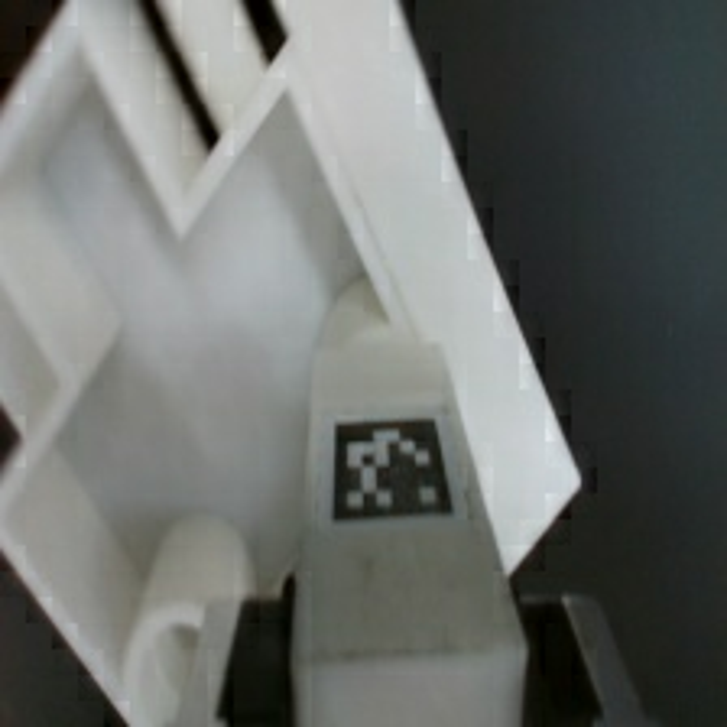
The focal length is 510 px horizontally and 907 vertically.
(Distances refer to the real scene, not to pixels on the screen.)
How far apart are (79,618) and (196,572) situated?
0.031 metres

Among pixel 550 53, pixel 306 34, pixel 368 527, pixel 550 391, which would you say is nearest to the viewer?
pixel 368 527

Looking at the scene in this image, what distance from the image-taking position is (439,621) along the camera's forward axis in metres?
0.067

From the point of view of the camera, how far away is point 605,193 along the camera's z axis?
0.151 m

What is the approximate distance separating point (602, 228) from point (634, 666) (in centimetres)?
9.6

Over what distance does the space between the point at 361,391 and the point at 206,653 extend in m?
0.038

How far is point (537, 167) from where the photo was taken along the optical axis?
14.8 centimetres

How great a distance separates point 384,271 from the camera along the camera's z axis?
0.404ft

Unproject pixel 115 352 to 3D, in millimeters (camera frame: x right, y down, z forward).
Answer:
(-74, -1, 150)

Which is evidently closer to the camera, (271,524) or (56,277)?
(56,277)

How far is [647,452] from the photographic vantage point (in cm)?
17.0

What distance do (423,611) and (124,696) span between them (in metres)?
0.113

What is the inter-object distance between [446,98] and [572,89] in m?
0.036

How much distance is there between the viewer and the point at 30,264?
4.80 inches

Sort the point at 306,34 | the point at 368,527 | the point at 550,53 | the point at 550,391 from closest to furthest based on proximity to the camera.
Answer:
1. the point at 368,527
2. the point at 306,34
3. the point at 550,53
4. the point at 550,391

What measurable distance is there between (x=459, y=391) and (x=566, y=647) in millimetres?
57

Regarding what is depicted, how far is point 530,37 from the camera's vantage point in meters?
0.141

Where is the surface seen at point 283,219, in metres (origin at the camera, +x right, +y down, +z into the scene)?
(-0.024, -0.022, 0.145)

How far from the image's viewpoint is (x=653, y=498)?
0.569 ft

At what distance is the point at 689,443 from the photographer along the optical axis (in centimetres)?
17.0

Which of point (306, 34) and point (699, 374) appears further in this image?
point (699, 374)

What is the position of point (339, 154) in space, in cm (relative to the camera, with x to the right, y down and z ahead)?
(-0.7, -2.6, 11.7)
